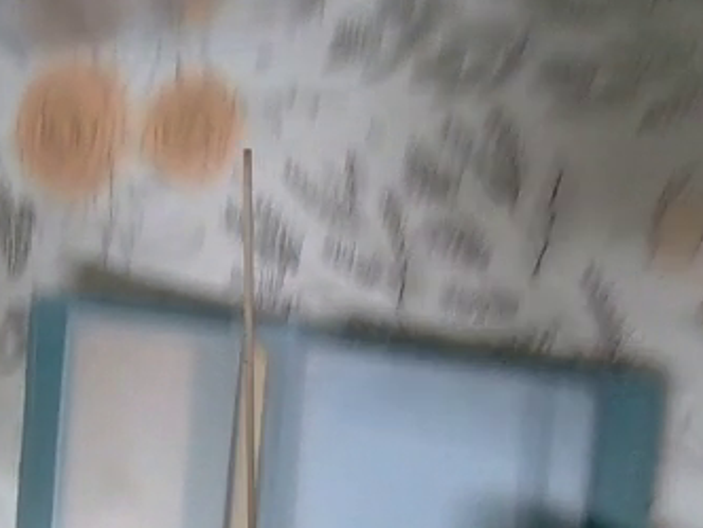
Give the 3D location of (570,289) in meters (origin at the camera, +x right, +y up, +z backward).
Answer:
(0.046, -0.006, -0.184)

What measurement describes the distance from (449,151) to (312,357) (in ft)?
0.19

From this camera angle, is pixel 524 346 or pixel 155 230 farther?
pixel 155 230

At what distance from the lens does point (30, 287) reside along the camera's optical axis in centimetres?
24.0

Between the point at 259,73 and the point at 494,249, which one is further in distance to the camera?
the point at 259,73

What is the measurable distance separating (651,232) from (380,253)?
0.191 feet

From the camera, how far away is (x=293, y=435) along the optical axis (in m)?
0.20

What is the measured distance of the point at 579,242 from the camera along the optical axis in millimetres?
183

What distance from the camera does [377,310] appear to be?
7.86 inches

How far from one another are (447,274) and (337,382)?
0.122 ft

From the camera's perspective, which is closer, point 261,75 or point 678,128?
point 678,128

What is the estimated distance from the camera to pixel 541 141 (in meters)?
0.19

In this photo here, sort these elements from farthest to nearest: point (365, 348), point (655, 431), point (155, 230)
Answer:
point (155, 230) > point (365, 348) > point (655, 431)

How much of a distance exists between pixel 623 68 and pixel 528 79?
19 mm

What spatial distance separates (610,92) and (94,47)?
5.43 inches

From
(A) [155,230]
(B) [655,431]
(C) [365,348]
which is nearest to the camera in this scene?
(B) [655,431]

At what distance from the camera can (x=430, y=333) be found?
0.640 feet

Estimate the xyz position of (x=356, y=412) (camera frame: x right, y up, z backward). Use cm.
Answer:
(0.1, -3.6, -19.9)

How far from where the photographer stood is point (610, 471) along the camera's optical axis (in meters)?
0.18

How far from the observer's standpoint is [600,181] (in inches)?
7.17

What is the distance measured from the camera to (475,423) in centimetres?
19.0

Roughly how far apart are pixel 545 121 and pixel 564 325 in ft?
0.14

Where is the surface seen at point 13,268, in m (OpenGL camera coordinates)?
(-0.103, -0.001, -0.242)
